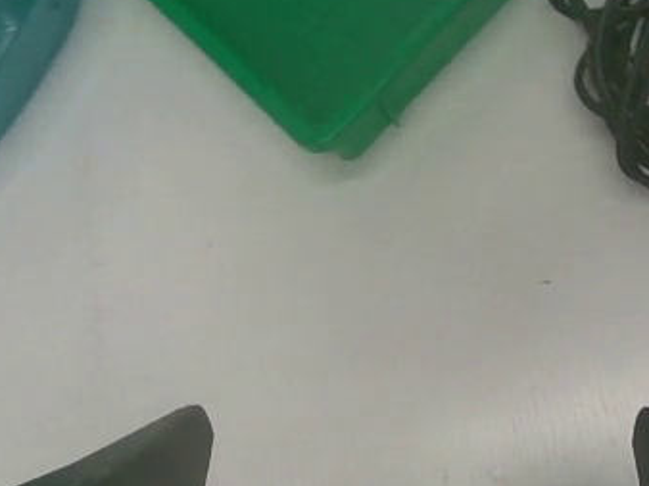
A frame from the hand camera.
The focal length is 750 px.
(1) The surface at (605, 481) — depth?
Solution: It's roughly 38.1 cm from the lens.
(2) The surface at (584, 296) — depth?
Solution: It's roughly 41.8 cm from the lens.
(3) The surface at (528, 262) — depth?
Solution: It's roughly 43.7 cm from the lens.
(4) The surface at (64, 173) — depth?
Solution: It's roughly 57.5 cm from the lens.
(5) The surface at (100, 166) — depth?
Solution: It's roughly 56.7 cm from the lens.
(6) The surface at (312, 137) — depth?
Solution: It's roughly 43.3 cm from the lens.
